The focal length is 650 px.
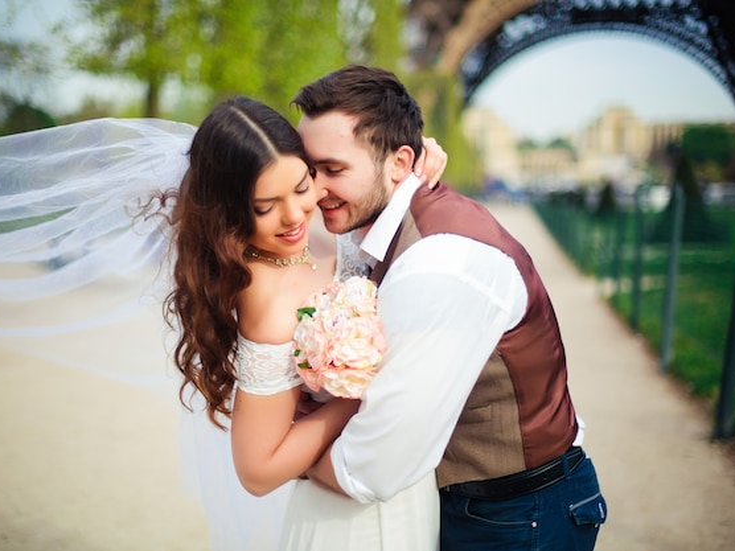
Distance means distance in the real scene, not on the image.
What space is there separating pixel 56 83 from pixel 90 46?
1392mm

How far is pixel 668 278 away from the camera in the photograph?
6.12 m

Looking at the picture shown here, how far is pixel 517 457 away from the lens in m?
1.61

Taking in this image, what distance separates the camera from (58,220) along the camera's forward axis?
2.22m

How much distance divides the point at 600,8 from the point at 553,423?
30577mm

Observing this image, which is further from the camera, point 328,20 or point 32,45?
point 328,20

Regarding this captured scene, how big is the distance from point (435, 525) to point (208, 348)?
0.79 meters

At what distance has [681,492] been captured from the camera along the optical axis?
151 inches

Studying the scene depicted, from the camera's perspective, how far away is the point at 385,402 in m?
1.40

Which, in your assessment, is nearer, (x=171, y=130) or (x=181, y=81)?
(x=171, y=130)

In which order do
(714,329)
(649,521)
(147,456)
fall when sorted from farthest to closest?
(714,329), (147,456), (649,521)

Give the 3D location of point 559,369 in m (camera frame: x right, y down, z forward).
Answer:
(0.49, 0.24, 1.67)

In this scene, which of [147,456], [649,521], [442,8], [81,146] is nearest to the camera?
[81,146]

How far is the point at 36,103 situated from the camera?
22.7 feet

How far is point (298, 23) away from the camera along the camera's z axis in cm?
1452

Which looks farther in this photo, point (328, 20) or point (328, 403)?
point (328, 20)

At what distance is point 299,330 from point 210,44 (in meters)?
10.6

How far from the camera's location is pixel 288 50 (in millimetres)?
14636

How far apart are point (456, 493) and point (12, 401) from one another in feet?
15.5

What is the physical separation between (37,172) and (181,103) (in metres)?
19.1

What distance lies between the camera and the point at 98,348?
441 centimetres

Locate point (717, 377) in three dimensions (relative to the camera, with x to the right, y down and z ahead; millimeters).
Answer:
(2970, 865, 5615)

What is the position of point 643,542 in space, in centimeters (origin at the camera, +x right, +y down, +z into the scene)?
(138, 134, 330)
